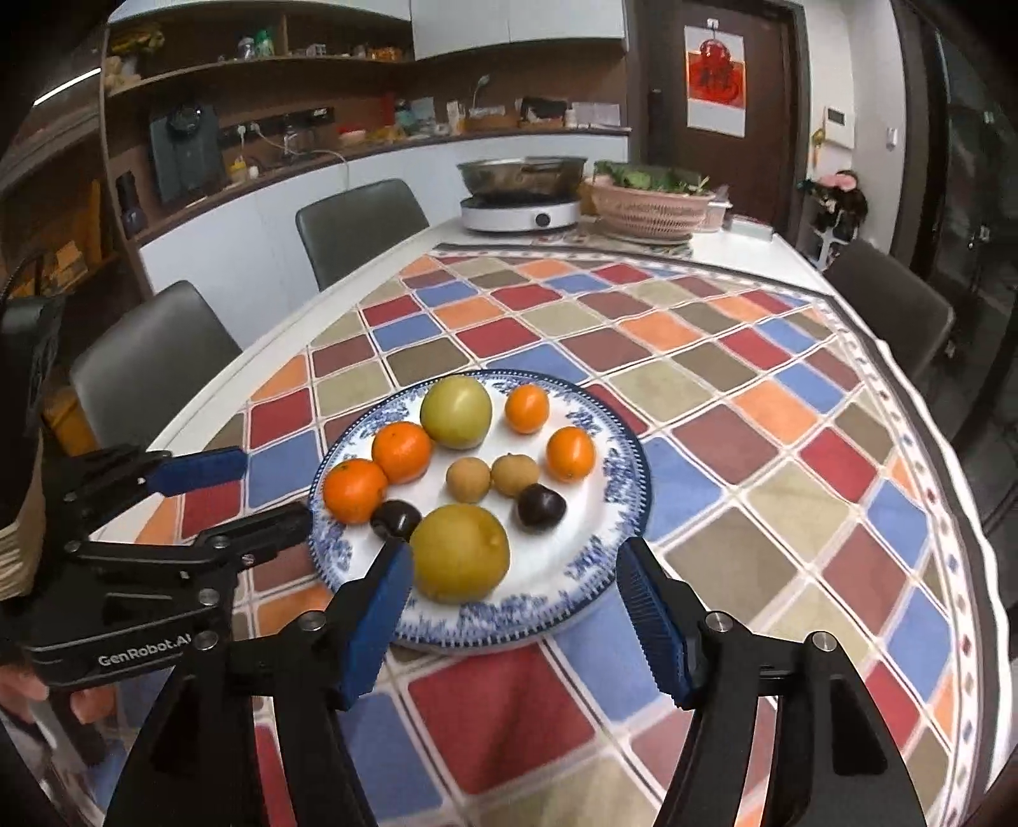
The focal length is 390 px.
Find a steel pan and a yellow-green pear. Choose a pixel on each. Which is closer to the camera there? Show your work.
Steel pan: pixel (522, 191), depth ≈ 61.9 cm
Yellow-green pear: pixel (460, 552), depth ≈ 16.4 cm
Comparison: 16.4 < 61.9
Closer: yellow-green pear
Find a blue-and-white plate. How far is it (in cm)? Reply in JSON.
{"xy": [599, 548], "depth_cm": 19.8}
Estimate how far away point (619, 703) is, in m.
0.15
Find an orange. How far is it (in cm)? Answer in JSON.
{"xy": [355, 490], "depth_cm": 20.9}
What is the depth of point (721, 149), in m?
1.47
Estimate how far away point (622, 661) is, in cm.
16.3
